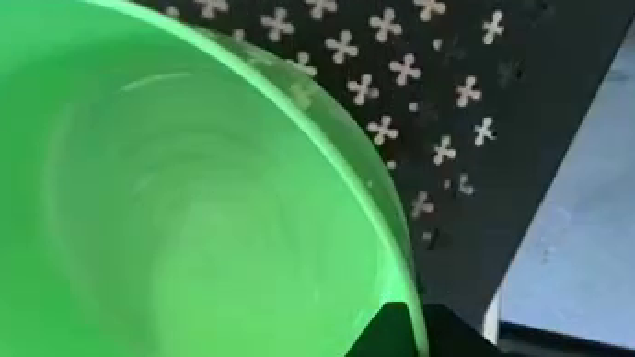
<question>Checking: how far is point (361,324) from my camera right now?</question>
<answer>5.3 in</answer>
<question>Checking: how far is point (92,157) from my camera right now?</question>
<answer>5.6 in</answer>
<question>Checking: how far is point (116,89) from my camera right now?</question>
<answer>5.4 in</answer>
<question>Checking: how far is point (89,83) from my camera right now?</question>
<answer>5.2 in</answer>
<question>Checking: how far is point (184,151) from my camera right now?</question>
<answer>5.6 in</answer>
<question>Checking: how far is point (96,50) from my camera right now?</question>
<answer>4.9 in</answer>
